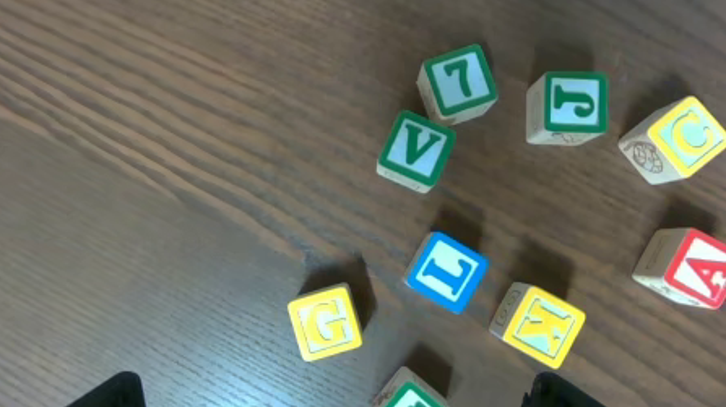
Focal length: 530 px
Nearest to the fingers out of the cube at [678, 138] and the yellow block at [324, 320]? The yellow block.
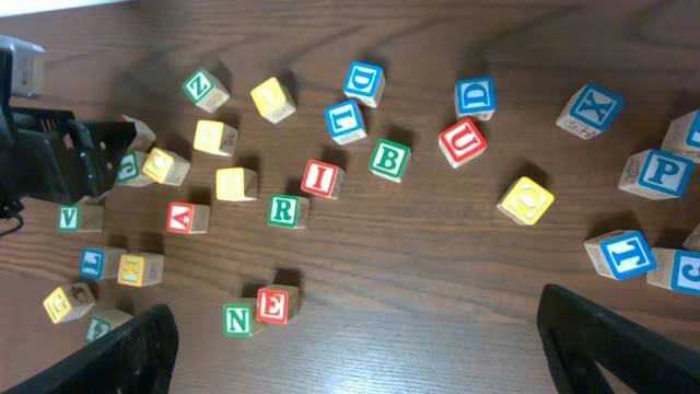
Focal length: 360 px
Nearest to the fingers out of the cube at [526, 201] and the yellow block at [268, 94]? The cube.
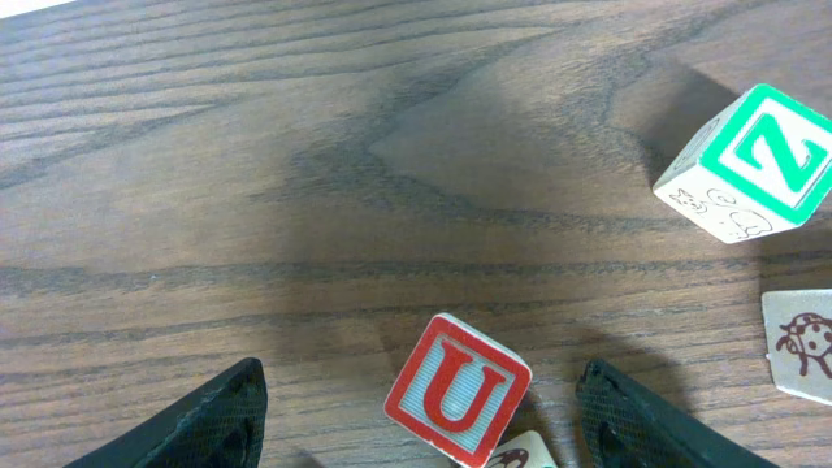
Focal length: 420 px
Nearest to the fingers out of the cube at [796, 310] and the block at [463, 381]? The block.
